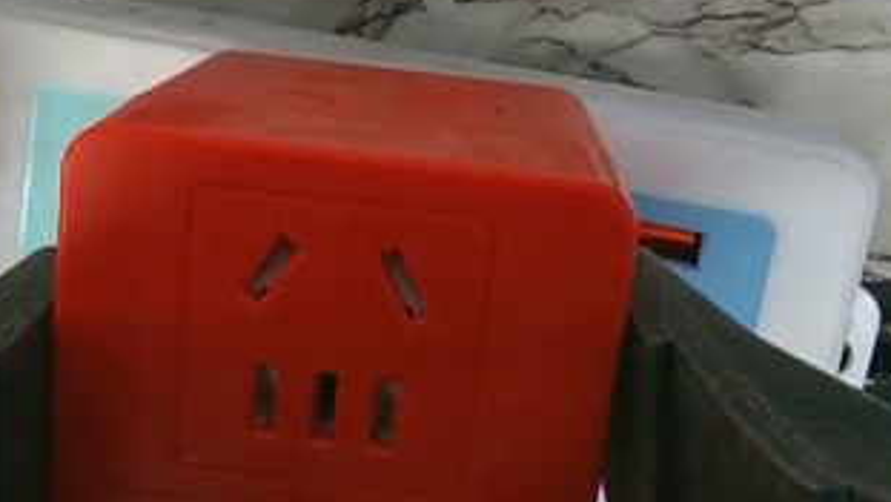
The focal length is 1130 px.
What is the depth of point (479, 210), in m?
0.107
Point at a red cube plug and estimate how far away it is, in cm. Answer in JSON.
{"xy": [345, 276], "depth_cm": 10.9}
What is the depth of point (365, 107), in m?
0.128
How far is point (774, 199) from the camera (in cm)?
17.1
